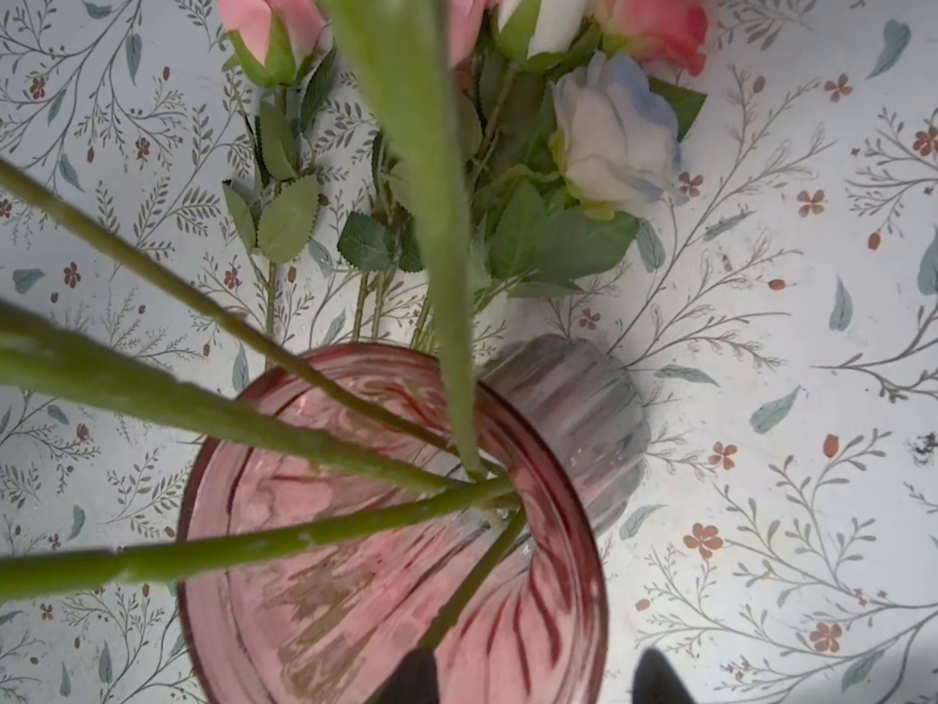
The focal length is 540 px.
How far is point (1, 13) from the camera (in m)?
0.408
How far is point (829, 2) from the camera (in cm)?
27.6
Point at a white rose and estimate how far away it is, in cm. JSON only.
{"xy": [619, 154], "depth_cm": 25.2}
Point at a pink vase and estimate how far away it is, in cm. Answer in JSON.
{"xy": [266, 653], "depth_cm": 13.0}
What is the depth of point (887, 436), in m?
0.279
